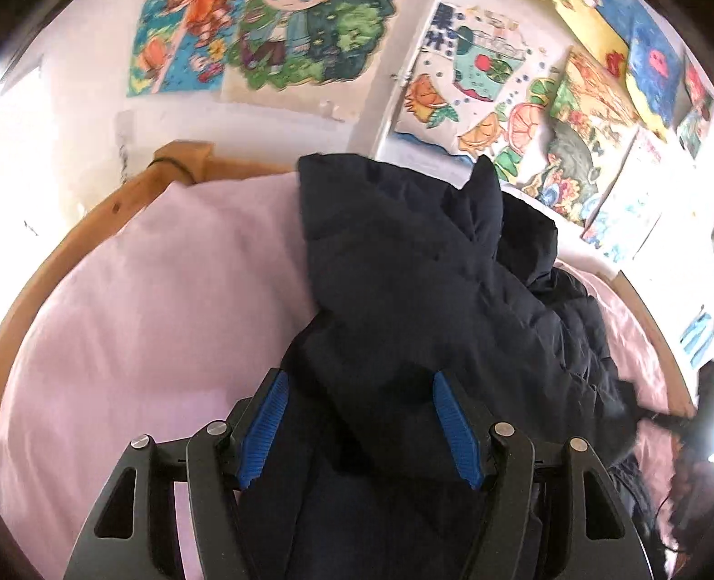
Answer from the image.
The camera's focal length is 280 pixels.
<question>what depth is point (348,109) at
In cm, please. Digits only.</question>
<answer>38.6</answer>
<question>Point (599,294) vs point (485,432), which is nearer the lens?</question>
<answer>point (485,432)</answer>
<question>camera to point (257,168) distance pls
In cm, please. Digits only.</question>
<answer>42.3</answer>
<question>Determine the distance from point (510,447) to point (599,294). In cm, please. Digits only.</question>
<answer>58.1</answer>
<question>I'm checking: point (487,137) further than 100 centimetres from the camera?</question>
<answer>No.</answer>
